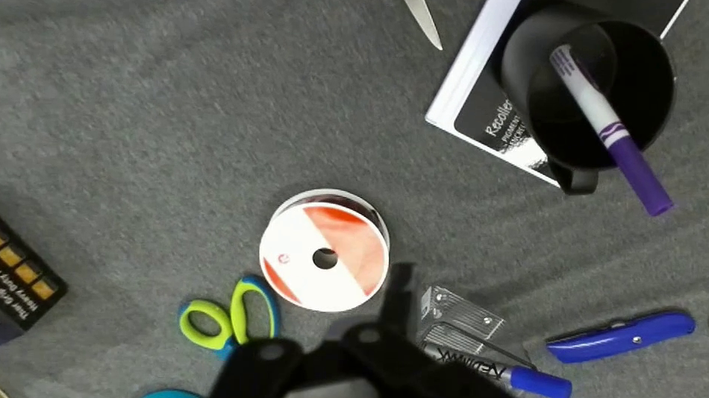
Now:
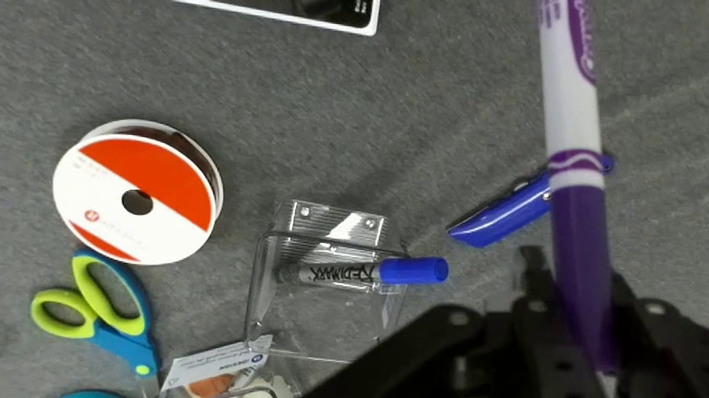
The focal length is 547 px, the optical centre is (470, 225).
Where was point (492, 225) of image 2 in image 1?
[581, 348]
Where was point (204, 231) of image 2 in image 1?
[365, 294]
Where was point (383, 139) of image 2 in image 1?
[528, 259]
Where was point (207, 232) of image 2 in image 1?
[367, 296]
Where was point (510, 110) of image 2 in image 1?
[632, 265]
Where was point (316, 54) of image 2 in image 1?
[508, 184]
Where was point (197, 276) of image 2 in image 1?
[327, 323]
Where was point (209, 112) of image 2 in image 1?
[406, 202]
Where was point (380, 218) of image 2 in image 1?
[498, 318]
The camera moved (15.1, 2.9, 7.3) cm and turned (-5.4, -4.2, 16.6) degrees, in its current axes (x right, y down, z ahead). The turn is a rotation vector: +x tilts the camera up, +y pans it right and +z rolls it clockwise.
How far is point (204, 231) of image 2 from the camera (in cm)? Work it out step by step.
Same point in image 1: (365, 294)
Lens distortion: small
Without the rotation = (365, 294) rotated by (5.4, 4.2, -16.6) degrees = (423, 263)
Parallax in x = 423 − 204 = 219 px
Pixels from centre = 423 − 470 = -47 px
Depth = (focal length × move right − pixels from centre × move ahead) / parallax = (547 × 15.1 − (-47) × 7.3) / 219 = (8259.7 − (-343.1)) / 219 = 8602.8 / 219 = 39.3 cm
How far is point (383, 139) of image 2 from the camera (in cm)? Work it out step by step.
Same point in image 1: (528, 259)
Lens distortion: small
Without the rotation = (528, 259) rotated by (5.4, 4.2, -16.6) degrees = (568, 184)
Parallax in x = 568 − 383 = 185 px
Pixels from centre = 568 − 470 = 98 px
Depth = (focal length × move right − pixels from centre × move ahead) / parallax = (547 × 15.1 − 98 × 7.3) / 185 = (8259.7 − 715.4) / 185 = 7544.3 / 185 = 40.8 cm
